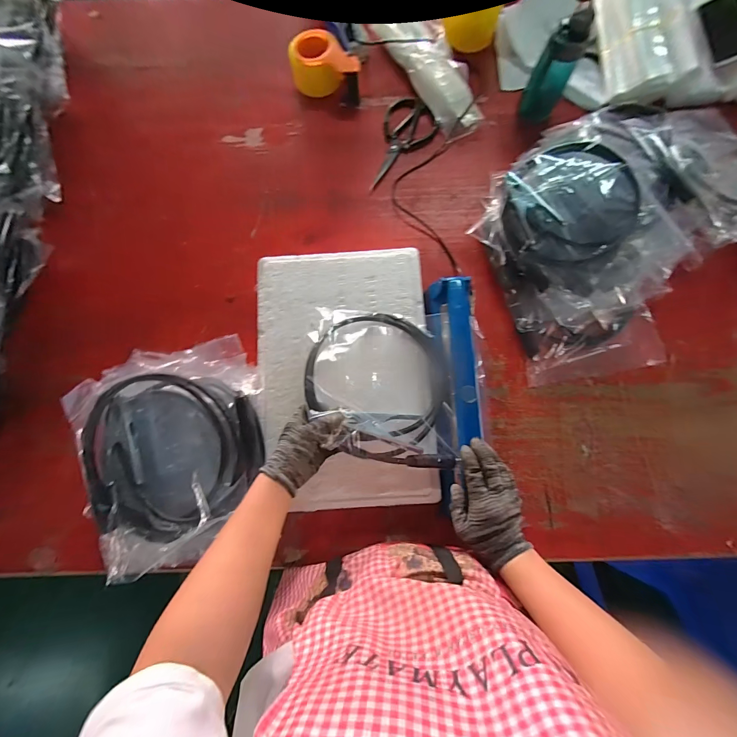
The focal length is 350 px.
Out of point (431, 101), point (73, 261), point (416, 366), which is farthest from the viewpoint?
point (431, 101)

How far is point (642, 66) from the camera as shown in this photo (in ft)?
2.254

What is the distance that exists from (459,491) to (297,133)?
74.0 centimetres

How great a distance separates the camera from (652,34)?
0.689 metres

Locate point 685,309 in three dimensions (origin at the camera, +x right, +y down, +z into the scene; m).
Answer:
(0.584, -0.109, 0.636)

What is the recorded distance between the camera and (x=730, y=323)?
0.634 meters

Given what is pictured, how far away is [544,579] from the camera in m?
0.394

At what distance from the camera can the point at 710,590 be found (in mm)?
766

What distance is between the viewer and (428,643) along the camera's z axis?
279 mm

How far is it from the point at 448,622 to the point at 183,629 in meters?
0.228

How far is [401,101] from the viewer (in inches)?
28.68

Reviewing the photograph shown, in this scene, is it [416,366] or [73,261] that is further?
[73,261]

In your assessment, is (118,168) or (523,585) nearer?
(523,585)

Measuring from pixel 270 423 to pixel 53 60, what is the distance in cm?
84.8

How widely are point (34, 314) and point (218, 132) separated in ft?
1.620

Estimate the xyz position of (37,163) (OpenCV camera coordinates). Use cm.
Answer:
(-61.6, -38.1, 64.3)

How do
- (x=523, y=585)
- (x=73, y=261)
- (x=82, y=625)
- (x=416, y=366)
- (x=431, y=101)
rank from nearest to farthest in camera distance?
1. (x=523, y=585)
2. (x=416, y=366)
3. (x=73, y=261)
4. (x=431, y=101)
5. (x=82, y=625)

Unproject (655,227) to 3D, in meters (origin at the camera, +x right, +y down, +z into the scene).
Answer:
(0.493, -0.243, 0.595)

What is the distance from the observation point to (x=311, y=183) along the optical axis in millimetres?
685

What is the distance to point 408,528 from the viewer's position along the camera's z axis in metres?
0.560

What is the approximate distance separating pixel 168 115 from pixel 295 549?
880 millimetres

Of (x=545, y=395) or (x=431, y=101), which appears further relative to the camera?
(x=431, y=101)

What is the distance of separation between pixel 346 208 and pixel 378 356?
1.054 feet
